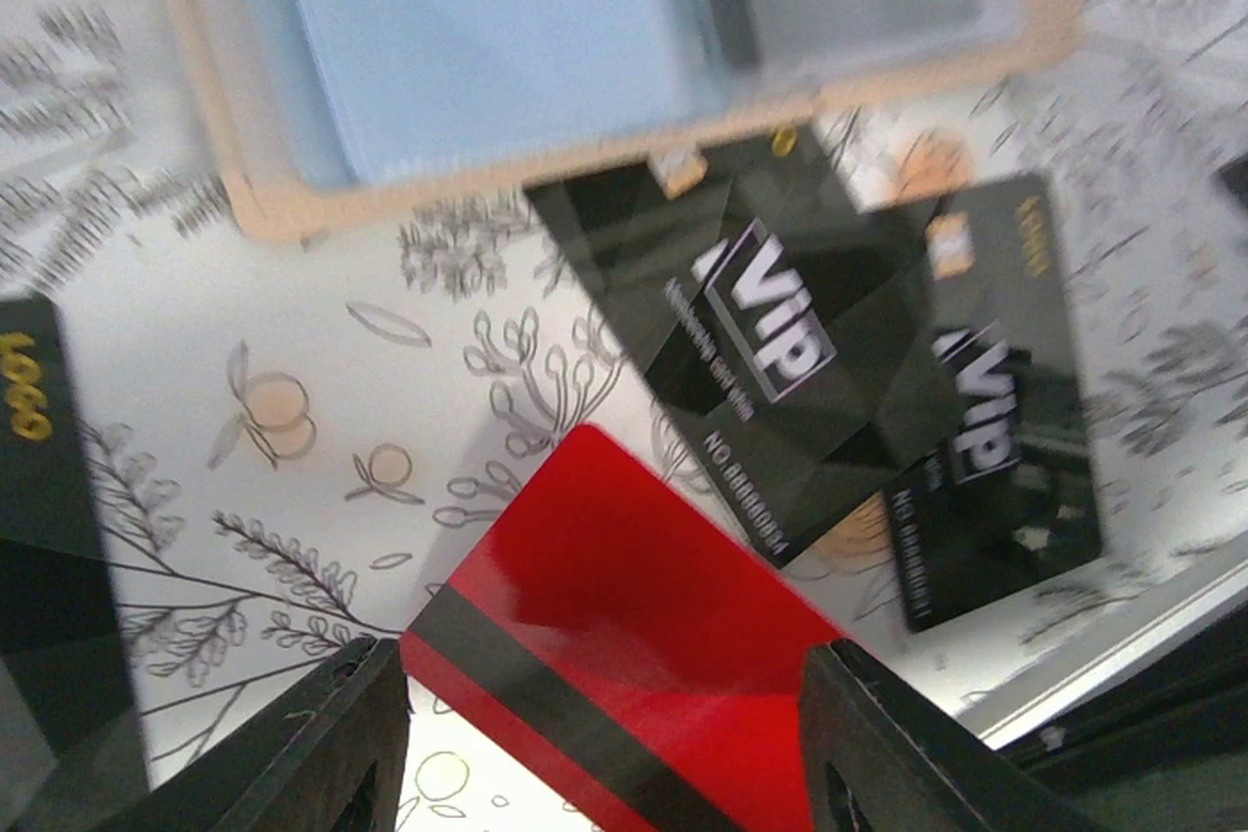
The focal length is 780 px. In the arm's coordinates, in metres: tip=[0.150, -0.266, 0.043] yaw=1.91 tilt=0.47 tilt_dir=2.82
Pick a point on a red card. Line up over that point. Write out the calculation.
Red card: pixel (616, 582)
Spot straight below the gripper: (549, 601)
Offset right in the image: about 0.010 m
Offset up in the image: about 0.003 m
Image right, in the arm's axes = (cos(yaw), sin(yaw)) = (cos(1.91), sin(1.91)) = (-0.333, 0.943)
Image up, in the arm's axes = (-sin(yaw), cos(yaw)) = (-0.943, -0.333)
Move = offset right * image right + offset up * image up = 0.010 * (-0.333, 0.943) + 0.003 * (-0.943, -0.333) = (-0.006, 0.008) m
Target = tip + move = (0.150, -0.266) + (-0.006, 0.008) = (0.144, -0.258) m
Length of the move = sqrt((-0.006)^2 + 0.008^2) = 0.010 m
Lined up before the move (within 0.02 m)? 0.010 < 0.02, so yes
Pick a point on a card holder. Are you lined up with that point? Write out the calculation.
Card holder: pixel (261, 216)
Spot straight below the gripper: (549, 601)
Offset right in the image: about -0.042 m
Offset up in the image: about 0.061 m
Image right, in the arm's axes = (cos(yaw), sin(yaw)) = (cos(1.91), sin(1.91)) = (-0.333, 0.943)
Image up, in the arm's axes = (-sin(yaw), cos(yaw)) = (-0.943, -0.333)
Move = offset right * image right + offset up * image up = -0.042 * (-0.333, 0.943) + 0.061 * (-0.943, -0.333) = (-0.044, -0.060) m
Target = tip + move = (0.150, -0.266) + (-0.044, -0.060) = (0.106, -0.326) m
Length of the move = sqrt((-0.044)^2 + (-0.060)^2) = 0.074 m
Lined up (within 0.02 m)? 0.074 >= 0.02, so no
